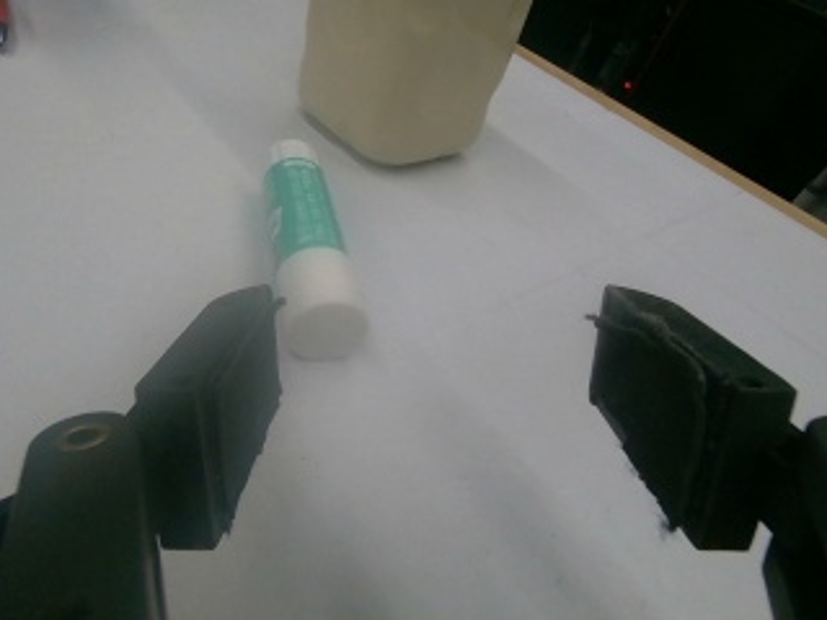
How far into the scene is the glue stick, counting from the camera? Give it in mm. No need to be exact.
163mm

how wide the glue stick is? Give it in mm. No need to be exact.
22mm

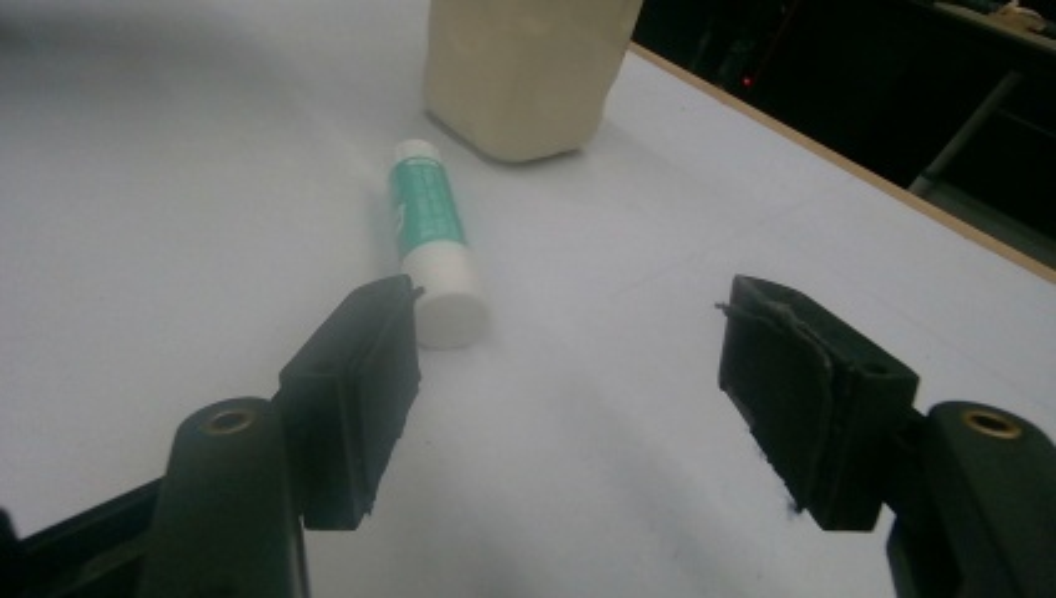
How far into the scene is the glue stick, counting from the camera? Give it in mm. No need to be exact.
171mm

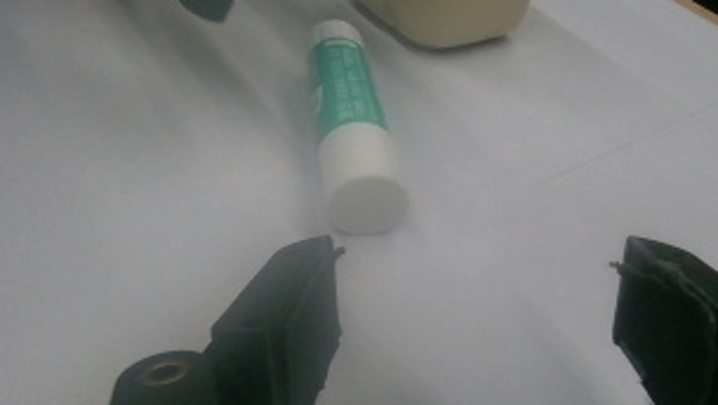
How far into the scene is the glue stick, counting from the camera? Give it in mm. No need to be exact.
151mm

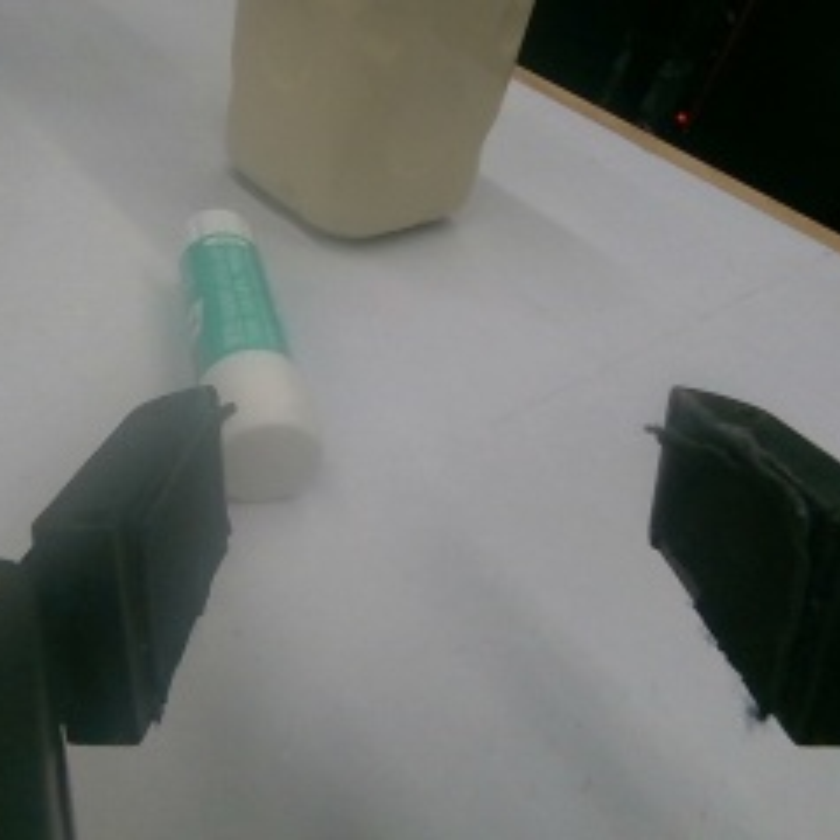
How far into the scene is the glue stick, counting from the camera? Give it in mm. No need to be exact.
165mm

